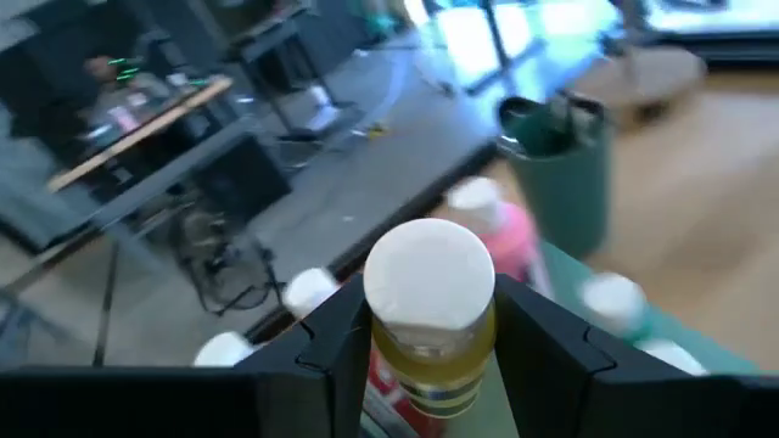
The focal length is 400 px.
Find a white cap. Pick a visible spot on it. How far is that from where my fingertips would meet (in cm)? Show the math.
Where the fingertips would meet: pixel (429, 292), depth ~ 11.0 cm
White cap: pixel (475, 200), depth ~ 21.3 cm
Ahead = object depth - fingertip depth = 21.3 - 11.0 = 10.3 cm
Right of the fingertips ~ 3.4 cm
Down from the fingertips ~ -3.1 cm
Straight-line distance = sqrt(ahead**2 + right**2 + down**2) = sqrt(10.3**2 + 3.4**2 + (-3.1)**2) = 11.3 cm
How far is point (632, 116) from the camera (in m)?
0.453
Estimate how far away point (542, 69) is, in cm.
267.3
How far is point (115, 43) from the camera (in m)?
3.023
